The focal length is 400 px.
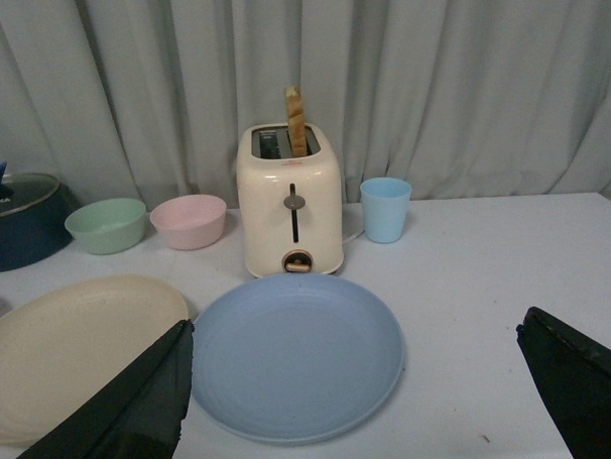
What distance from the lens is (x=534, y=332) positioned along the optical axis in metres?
0.091

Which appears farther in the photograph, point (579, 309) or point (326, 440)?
point (579, 309)

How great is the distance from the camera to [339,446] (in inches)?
13.58

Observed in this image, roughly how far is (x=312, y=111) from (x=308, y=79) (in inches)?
1.89

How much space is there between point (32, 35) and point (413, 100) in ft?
1.797

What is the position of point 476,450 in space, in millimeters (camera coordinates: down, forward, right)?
(189, 338, 146)

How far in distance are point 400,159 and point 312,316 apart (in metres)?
0.332

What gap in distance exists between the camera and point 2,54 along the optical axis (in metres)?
0.574

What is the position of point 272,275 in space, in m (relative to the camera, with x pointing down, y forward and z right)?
(0.058, 0.506, -0.041)

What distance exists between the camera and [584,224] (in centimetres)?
64.5

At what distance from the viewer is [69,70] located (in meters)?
0.576

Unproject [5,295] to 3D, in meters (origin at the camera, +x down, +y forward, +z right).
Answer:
(0.090, 0.548, -0.412)

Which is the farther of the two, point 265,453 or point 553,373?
point 265,453

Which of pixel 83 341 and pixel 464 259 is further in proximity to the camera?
pixel 464 259

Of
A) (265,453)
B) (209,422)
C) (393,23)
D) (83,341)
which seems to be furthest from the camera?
(393,23)

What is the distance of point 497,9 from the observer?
1.829 feet

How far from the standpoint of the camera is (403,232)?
0.646 metres

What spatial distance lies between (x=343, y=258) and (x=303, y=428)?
10.95 inches

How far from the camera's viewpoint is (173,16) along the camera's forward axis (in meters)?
0.539

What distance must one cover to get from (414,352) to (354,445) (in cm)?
12.7

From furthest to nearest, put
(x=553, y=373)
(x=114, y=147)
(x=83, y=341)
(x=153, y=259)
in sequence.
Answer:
(x=114, y=147), (x=153, y=259), (x=83, y=341), (x=553, y=373)

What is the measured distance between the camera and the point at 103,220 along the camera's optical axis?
678 mm

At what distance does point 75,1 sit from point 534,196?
2.626 feet
